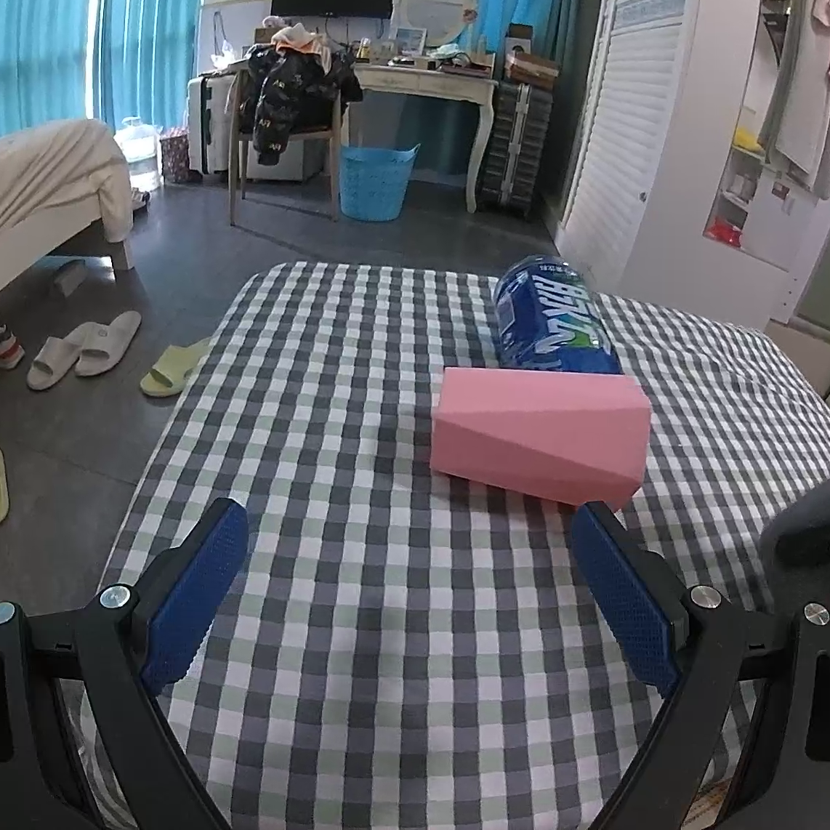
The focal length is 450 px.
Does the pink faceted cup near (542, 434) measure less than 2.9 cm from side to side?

No.

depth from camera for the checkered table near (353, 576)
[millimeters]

About 172 mm.

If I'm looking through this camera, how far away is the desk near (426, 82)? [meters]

That's 1.767 m.

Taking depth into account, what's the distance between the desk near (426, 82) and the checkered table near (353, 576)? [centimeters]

Close to 219.3 cm.

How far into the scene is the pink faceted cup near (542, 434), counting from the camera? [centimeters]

Somewhere near 18.2 cm.

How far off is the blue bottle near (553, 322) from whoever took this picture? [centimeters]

Approximately 22.5 cm.

